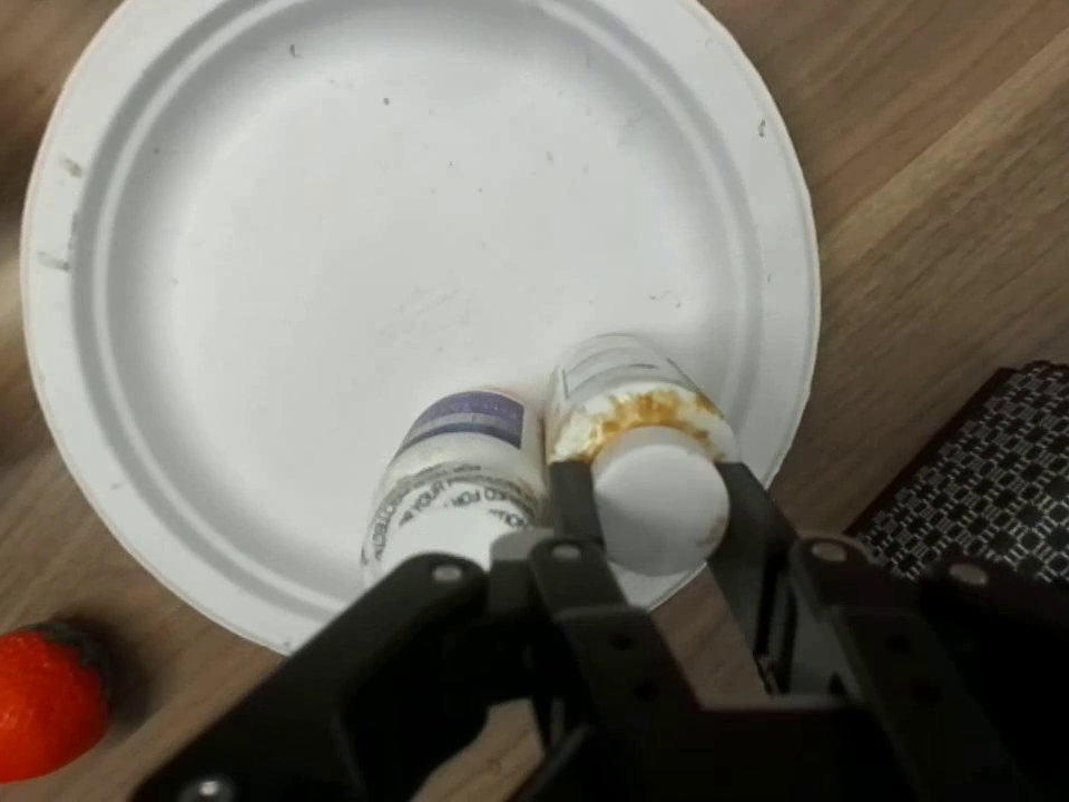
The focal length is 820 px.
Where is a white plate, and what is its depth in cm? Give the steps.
Pixel: (390, 202)
Edge pixels: (25, 326), (820, 326)
Size in the image = 820 − 25 = 795 px
Actual size ≈ 22.2 cm
Depth = focal length × actual size / size in the image = 820 × 22.2 / 795 = 22.9 cm
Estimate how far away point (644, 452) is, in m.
0.155
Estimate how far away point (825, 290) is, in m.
0.236
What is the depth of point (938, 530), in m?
0.203
